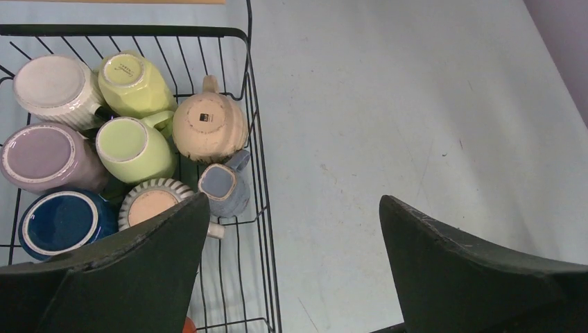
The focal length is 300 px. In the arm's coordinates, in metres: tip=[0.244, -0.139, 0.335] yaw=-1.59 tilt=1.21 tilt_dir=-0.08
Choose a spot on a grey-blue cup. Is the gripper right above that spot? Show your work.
Grey-blue cup: pixel (223, 185)
Going straight down, the gripper lands at: (257, 246)
Error right in the image ≈ -0.049 m
Error up in the image ≈ 0.063 m
Image right, in the arm's axes = (cos(yaw), sin(yaw)) = (cos(-1.59), sin(-1.59)) = (-0.019, -1.000)
Image up, in the arm's axes = (-sin(yaw), cos(yaw)) = (1.000, -0.019)
Move = error right · image right + error up · image up = -0.049 · (-0.019, -1.000) + 0.063 · (1.000, -0.019) = (0.064, 0.048) m
Goal = tip + move = (0.244, -0.139) + (0.064, 0.048) = (0.308, -0.091) m
Length of the move = √(0.064² + 0.048²) = 0.080 m
Lined up (within 0.02 m)? 0.080 ≥ 0.02, so no
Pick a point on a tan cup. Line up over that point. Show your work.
Tan cup: pixel (211, 131)
Going straight down, the gripper lands at: (257, 246)
Error right in the image ≈ -0.070 m
Error up in the image ≈ 0.132 m
Image right, in the arm's axes = (cos(yaw), sin(yaw)) = (cos(-1.59), sin(-1.59)) = (-0.019, -1.000)
Image up, in the arm's axes = (-sin(yaw), cos(yaw)) = (1.000, -0.019)
Move = error right · image right + error up · image up = -0.070 · (-0.019, -1.000) + 0.132 · (1.000, -0.019) = (0.133, 0.067) m
Goal = tip + move = (0.244, -0.139) + (0.133, 0.067) = (0.377, -0.072) m
Length of the move = √(0.133² + 0.067²) = 0.149 m
Lined up before moving (within 0.02 m)? 0.149 ≥ 0.02, so no
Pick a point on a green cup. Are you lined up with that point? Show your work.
Green cup: pixel (133, 149)
Going straight down, the gripper lands at: (257, 246)
Error right in the image ≈ -0.154 m
Error up in the image ≈ 0.099 m
Image right, in the arm's axes = (cos(yaw), sin(yaw)) = (cos(-1.59), sin(-1.59)) = (-0.019, -1.000)
Image up, in the arm's axes = (-sin(yaw), cos(yaw)) = (1.000, -0.019)
Move = error right · image right + error up · image up = -0.154 · (-0.019, -1.000) + 0.099 · (1.000, -0.019) = (0.102, 0.152) m
Goal = tip + move = (0.244, -0.139) + (0.102, 0.152) = (0.346, 0.013) m
Length of the move = √(0.102² + 0.152²) = 0.183 m
Lined up (within 0.02 m)? 0.183 ≥ 0.02, so no
